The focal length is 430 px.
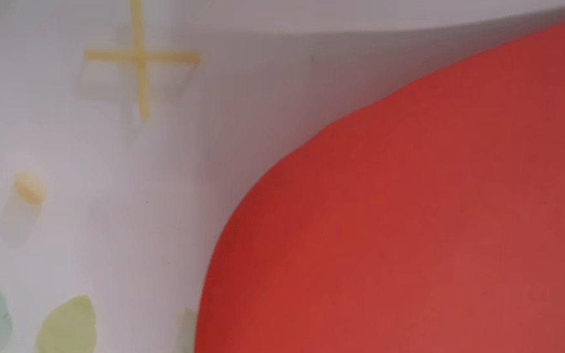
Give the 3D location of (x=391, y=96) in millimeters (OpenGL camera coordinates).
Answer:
(24, 17, -113)

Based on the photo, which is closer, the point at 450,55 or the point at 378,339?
the point at 450,55

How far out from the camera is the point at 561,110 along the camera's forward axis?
0.366 ft

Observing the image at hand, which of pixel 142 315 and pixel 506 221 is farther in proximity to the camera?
pixel 142 315

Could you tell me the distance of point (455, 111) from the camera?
0.371 feet

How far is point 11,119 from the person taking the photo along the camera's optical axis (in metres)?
0.130

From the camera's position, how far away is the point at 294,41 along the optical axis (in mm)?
113

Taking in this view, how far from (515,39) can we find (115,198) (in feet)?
0.371

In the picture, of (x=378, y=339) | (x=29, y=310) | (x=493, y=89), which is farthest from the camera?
(x=29, y=310)

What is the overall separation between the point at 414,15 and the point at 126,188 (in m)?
0.091

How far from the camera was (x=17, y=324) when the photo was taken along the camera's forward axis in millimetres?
170

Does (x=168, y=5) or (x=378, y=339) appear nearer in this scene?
(x=168, y=5)

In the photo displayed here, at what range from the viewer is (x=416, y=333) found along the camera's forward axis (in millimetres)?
139

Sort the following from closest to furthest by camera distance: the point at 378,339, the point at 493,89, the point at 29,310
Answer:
the point at 493,89, the point at 378,339, the point at 29,310

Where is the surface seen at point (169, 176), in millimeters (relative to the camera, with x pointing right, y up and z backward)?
(-36, 0, -132)

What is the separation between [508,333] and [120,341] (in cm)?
13.5

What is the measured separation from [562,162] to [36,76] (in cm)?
14.0

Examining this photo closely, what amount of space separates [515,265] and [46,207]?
14.6 centimetres

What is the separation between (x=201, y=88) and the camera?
120 millimetres

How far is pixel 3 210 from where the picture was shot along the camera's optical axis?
0.145 meters

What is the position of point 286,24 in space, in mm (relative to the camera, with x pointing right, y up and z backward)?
(0, 34, -112)

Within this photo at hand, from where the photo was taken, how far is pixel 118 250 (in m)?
0.146
